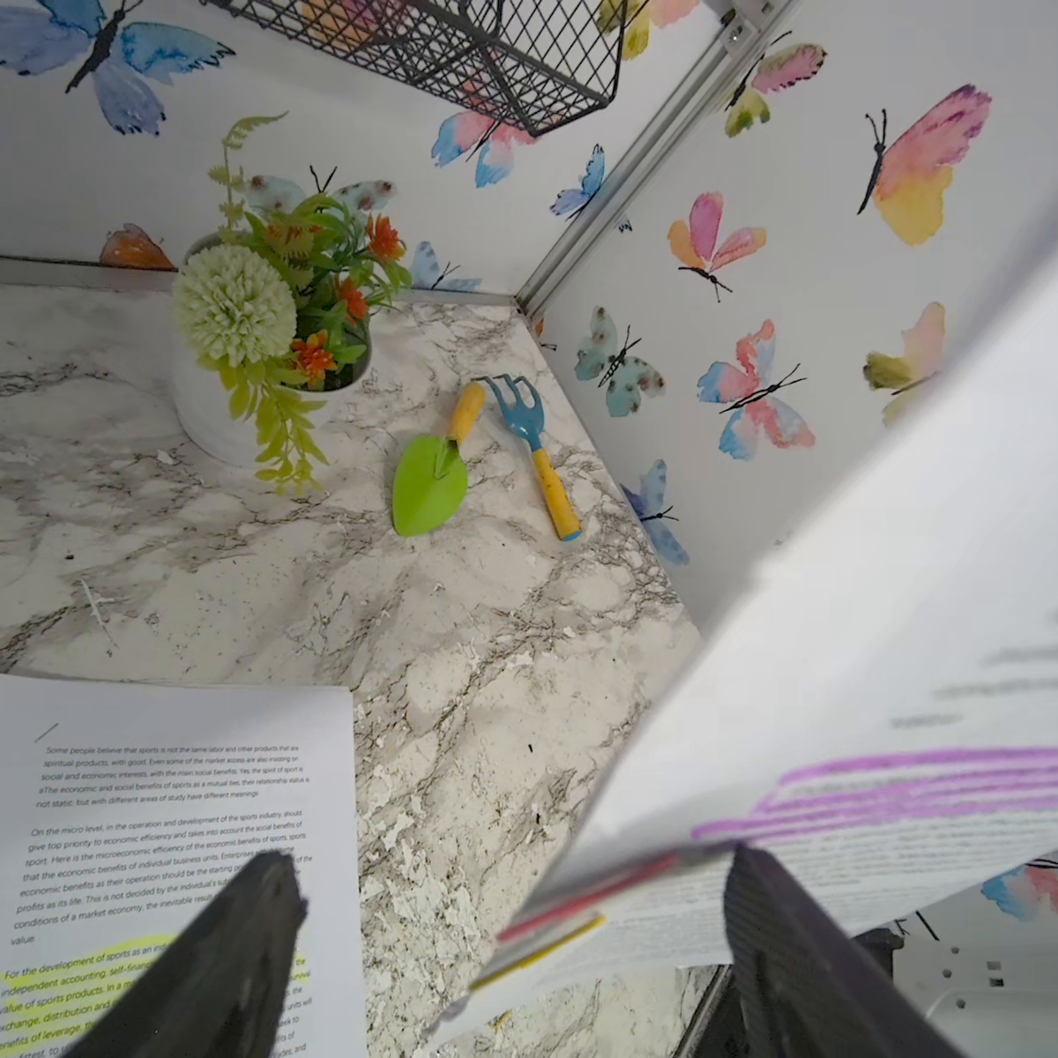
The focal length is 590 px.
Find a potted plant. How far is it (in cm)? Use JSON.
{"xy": [283, 284], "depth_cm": 34.7}
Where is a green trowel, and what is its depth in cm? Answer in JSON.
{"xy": [430, 482], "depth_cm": 55.1}
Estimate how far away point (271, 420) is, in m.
0.357
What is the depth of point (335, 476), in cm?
51.8
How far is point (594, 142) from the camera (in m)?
0.695
